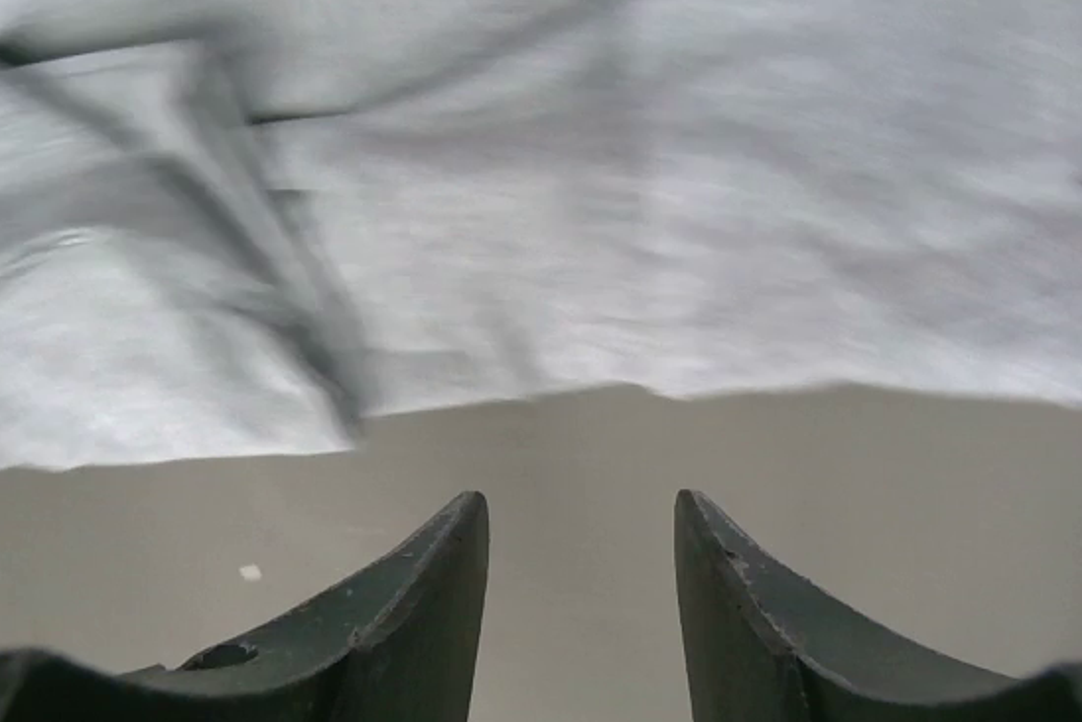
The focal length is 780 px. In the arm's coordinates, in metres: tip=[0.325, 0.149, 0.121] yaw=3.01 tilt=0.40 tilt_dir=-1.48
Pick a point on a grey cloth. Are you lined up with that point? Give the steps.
Grey cloth: at (684, 158)
Going straight down, the gripper lands at: (614, 317)
Gap right in the picture ~ 0.018 m
Gap up in the picture ~ 0.050 m
Picture right, in the arm's axes = (cos(yaw), sin(yaw)) = (cos(3.01), sin(3.01)) = (-0.991, 0.131)
Picture up, in the arm's axes = (-sin(yaw), cos(yaw)) = (-0.131, -0.991)
Move = gap right * picture right + gap up * picture up = 0.018 * (-0.991, 0.131) + 0.050 * (-0.131, -0.991) = (-0.024, -0.047) m
New position = tip + move = (0.325, 0.149) + (-0.024, -0.047) = (0.301, 0.102) m
Length of the move = sqrt((-0.024)**2 + (-0.047)**2) = 0.053 m
Lined up (within 0.02 m)? 0.053 >= 0.02, so no
